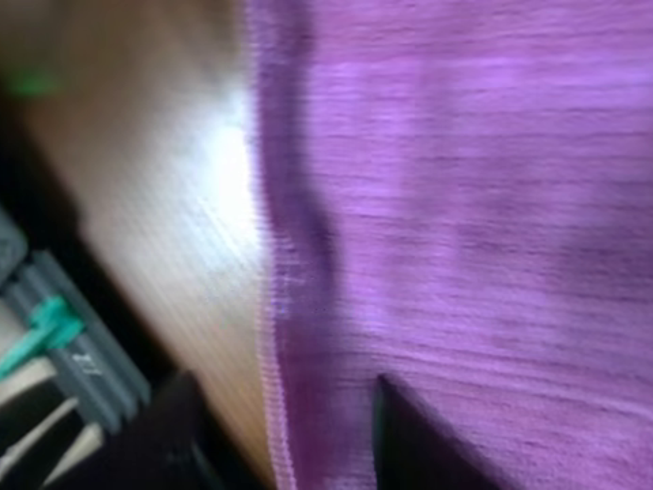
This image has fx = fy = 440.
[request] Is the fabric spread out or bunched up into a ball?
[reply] The fabric is spread out.
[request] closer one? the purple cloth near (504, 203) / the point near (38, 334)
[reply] purple cloth
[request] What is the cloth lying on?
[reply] A brown, wood-like surface
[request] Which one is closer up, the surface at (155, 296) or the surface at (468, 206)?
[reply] surface at (468, 206)
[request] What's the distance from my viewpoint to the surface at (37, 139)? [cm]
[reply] 21.3
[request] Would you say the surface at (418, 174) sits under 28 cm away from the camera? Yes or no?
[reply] yes
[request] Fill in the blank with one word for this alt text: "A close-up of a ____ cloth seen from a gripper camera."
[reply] Purple
